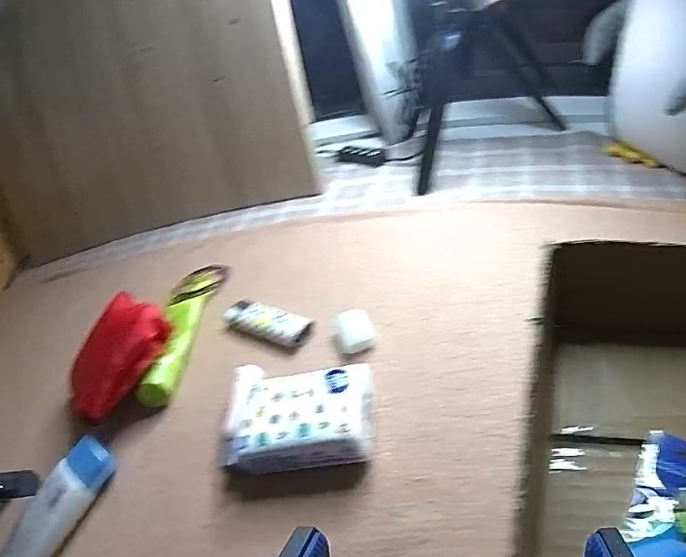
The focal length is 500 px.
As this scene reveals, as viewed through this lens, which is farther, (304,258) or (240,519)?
(304,258)

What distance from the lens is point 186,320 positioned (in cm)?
40.3

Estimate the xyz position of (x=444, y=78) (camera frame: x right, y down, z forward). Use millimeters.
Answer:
(81, -187, 429)

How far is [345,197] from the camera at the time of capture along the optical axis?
0.504m

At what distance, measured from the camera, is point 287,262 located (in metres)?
0.438

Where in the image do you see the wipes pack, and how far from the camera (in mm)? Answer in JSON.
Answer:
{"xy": [299, 418], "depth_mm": 261}

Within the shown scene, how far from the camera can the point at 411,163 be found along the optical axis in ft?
1.720

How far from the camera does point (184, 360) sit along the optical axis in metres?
0.385

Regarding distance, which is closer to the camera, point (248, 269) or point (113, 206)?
point (248, 269)

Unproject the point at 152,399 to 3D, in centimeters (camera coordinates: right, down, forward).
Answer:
(-14.4, 8.0, 34.7)

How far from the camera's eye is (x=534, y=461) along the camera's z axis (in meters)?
0.185

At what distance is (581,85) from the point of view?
1.665ft

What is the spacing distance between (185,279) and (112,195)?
24.6cm

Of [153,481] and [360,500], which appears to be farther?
[153,481]

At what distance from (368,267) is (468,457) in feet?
0.619

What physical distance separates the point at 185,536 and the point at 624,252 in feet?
0.978

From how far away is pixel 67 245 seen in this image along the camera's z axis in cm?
69.3

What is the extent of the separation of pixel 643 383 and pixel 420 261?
0.192 m
